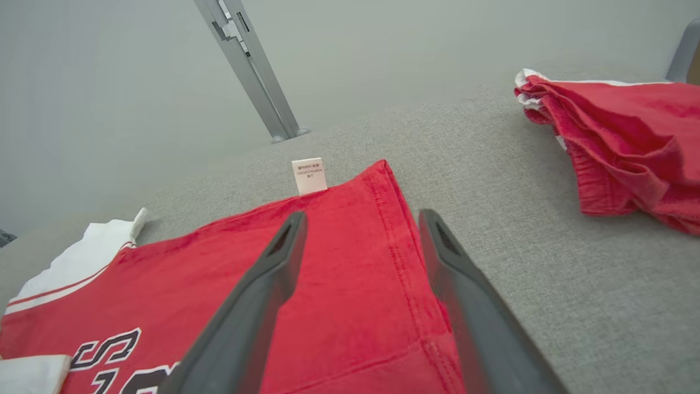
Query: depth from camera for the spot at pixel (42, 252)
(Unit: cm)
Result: The depth is 36 cm.
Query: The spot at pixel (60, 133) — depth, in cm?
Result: Estimated at 65 cm.
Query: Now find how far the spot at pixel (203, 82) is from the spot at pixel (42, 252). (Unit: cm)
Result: About 42 cm, straight-line.
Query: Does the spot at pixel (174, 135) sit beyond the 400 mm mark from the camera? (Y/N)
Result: Y
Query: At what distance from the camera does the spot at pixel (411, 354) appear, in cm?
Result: That's 15 cm.
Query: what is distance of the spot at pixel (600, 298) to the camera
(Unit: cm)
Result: Estimated at 15 cm.
